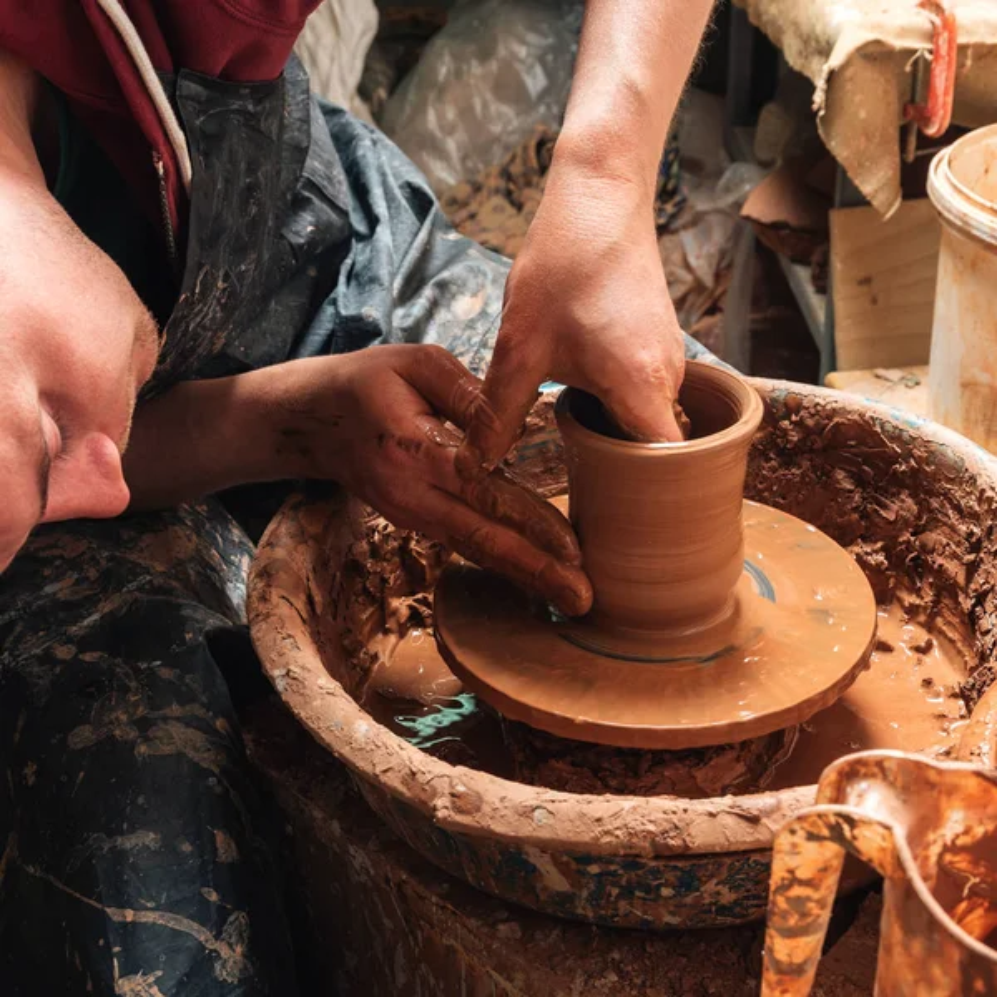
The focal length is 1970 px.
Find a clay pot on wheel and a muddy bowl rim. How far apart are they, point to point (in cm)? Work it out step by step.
Clay pot on wheel: pixel (663, 507), depth ≈ 107.4 cm
Muddy bowl rim: pixel (507, 796), depth ≈ 96.0 cm
Difference across the image ≈ 16.4 cm
Depth difference = 107.4 − 96.0 = 11.4 cm
Straight-line distance = √(difference across the image² + depth difference²) = √(16.4² + 11.4²) = 20.0 cm
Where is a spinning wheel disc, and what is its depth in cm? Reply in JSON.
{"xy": [672, 672], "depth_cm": 109.7}
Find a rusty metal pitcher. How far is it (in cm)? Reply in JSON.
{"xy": [913, 866], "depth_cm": 77.1}
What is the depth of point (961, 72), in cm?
159.2
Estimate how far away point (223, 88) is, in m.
1.161
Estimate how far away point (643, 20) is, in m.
1.142
